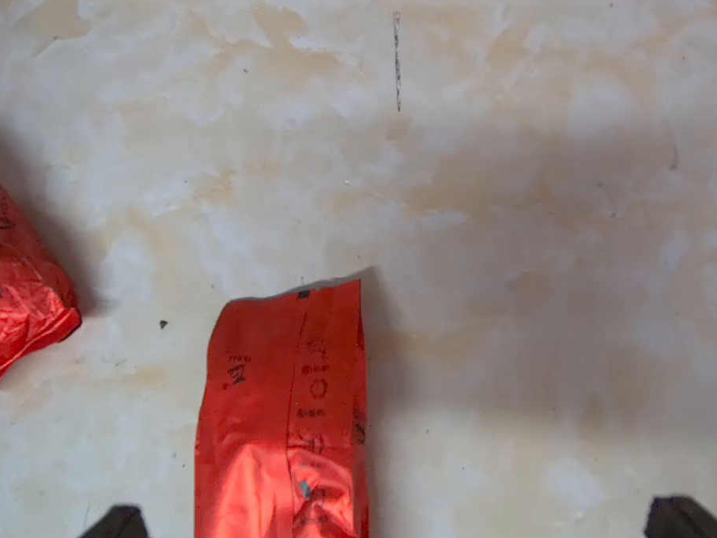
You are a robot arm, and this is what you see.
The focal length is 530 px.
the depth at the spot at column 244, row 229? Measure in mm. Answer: 218 mm
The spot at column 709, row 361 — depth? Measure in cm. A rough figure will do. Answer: 17 cm
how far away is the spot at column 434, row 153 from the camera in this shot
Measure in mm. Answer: 206 mm
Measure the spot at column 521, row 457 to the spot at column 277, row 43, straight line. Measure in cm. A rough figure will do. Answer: 19 cm
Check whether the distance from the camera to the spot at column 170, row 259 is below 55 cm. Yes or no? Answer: yes
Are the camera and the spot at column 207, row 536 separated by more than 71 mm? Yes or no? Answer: yes
